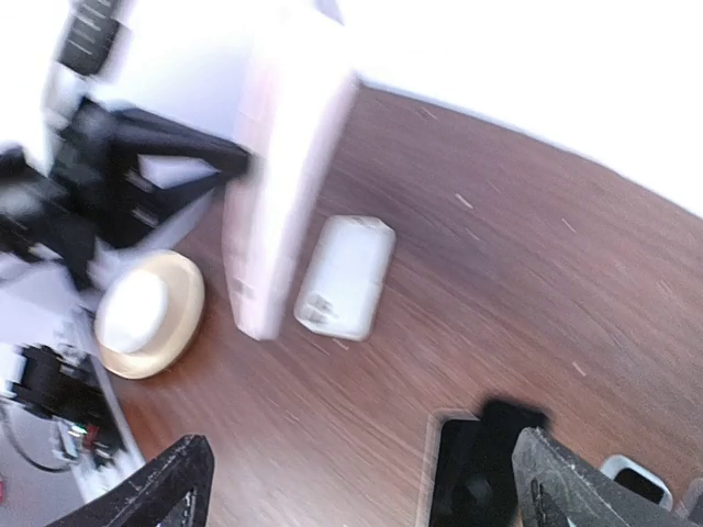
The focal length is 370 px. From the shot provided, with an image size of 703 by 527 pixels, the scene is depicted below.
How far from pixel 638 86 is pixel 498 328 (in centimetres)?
35.6

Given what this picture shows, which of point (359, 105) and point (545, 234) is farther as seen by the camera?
point (359, 105)

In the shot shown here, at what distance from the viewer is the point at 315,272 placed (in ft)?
1.525

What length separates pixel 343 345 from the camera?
0.399 meters

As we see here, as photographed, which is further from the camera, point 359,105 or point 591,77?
point 359,105

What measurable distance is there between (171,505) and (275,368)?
34.0 centimetres

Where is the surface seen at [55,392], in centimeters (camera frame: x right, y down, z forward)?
(-37.9, 16.5, 34.1)

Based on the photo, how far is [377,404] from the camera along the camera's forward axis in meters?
0.352

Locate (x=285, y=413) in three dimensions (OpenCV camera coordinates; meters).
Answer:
(-0.076, 0.162, 0.369)

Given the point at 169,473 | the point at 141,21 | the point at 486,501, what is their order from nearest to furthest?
1. the point at 169,473
2. the point at 486,501
3. the point at 141,21

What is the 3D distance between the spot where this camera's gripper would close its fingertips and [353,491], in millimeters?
270

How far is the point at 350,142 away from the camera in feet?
1.983

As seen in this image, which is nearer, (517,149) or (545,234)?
(545,234)

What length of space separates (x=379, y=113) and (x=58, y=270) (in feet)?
2.074

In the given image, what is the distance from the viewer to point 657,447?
24.1cm

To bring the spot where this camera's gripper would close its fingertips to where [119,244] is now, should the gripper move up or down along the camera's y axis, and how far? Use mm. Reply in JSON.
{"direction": "up", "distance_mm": 63}

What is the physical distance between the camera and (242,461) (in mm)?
347

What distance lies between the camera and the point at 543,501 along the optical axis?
0.077 m

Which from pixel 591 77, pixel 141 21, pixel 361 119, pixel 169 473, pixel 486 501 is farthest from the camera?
pixel 361 119

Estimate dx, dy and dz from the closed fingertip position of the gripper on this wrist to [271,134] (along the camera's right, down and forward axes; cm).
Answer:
(-4.4, -11.7, 8.3)

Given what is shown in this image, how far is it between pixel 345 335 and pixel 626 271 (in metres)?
0.332

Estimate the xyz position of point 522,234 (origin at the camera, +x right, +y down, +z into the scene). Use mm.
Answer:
(198, -32, 417)

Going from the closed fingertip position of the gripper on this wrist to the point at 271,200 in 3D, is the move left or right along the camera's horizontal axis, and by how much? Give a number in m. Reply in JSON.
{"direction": "left", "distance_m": 0.044}

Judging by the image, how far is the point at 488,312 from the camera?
376 mm

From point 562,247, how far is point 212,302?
1.492 feet

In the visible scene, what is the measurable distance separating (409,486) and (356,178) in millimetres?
417

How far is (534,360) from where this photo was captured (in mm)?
332
